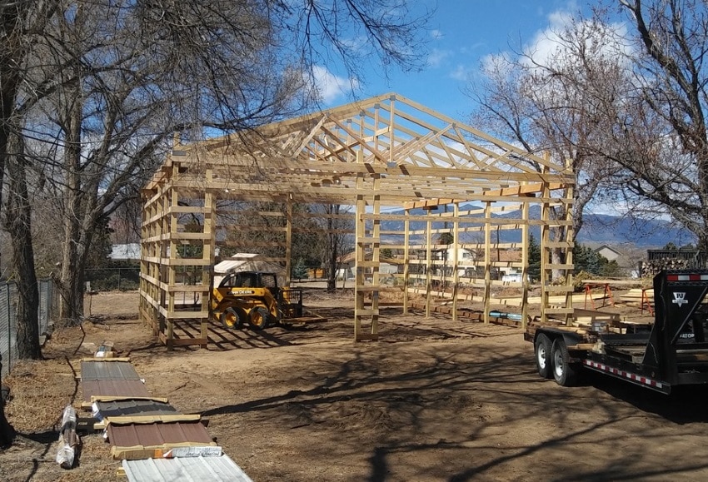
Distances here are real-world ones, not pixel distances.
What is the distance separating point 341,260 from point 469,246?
17.8 m

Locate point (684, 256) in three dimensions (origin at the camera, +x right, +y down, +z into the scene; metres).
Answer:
(14.23, 0.68, 27.41)

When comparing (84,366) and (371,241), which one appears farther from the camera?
(371,241)

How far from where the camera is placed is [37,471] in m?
5.61

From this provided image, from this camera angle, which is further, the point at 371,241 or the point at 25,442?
the point at 371,241

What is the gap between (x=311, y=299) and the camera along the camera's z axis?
99.3 feet

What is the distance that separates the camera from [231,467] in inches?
206

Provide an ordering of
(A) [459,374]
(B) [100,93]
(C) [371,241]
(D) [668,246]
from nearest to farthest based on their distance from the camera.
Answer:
(B) [100,93] < (A) [459,374] < (C) [371,241] < (D) [668,246]

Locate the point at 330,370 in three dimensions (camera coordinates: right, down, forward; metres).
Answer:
(-0.43, 2.34, 11.51)

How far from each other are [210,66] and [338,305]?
20342 millimetres

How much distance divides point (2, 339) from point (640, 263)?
28.9m

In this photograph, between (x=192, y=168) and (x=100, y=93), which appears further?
(x=192, y=168)

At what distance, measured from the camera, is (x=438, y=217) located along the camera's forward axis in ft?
54.7

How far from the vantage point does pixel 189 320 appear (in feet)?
66.5

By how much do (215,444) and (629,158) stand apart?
768 cm

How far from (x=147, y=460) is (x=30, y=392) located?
203 inches

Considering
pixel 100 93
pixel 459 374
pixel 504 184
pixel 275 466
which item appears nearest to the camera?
pixel 275 466

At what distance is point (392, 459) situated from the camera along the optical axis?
6531 mm

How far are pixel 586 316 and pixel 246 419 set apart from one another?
9.42 metres

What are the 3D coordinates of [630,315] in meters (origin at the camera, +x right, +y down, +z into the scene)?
(8.03, 2.15, 18.45)

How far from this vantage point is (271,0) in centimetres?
668

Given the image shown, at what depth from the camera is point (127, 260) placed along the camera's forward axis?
45.1m

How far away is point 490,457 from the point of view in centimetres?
664
